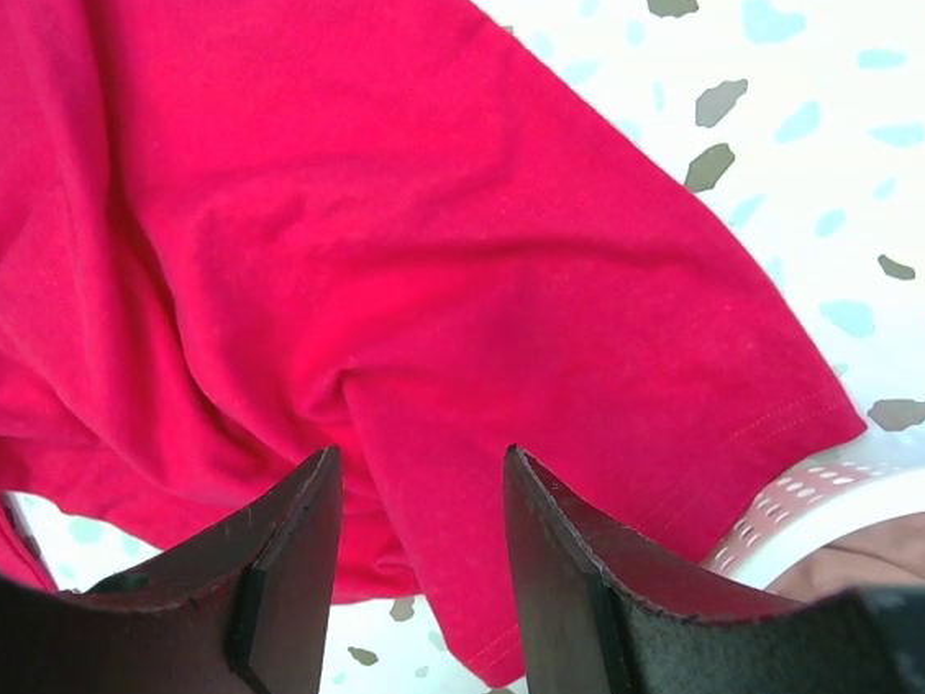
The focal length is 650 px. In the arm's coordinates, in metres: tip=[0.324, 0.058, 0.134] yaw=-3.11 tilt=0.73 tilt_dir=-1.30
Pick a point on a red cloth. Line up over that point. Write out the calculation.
Red cloth: at (218, 230)
Where the gripper would land: (483, 383)
Gap right in the picture ~ -0.107 m
Gap up in the picture ~ 0.061 m
Picture right, in the arm's axes = (cos(yaw), sin(yaw)) = (cos(-3.11), sin(-3.11)) = (-1.000, -0.032)
Picture up, in the arm's axes = (-sin(yaw), cos(yaw)) = (0.032, -1.000)
Move = gap right * picture right + gap up * picture up = -0.107 * (-1.000, -0.032) + 0.061 * (0.032, -1.000) = (0.109, -0.058) m
Target = tip + move = (0.324, 0.058) + (0.109, -0.058) = (0.433, 0.000) m
Length of the move = sqrt(0.109**2 + (-0.058)**2) = 0.123 m
Lined up before the move (within 0.02 m)? 0.123 >= 0.02, so no
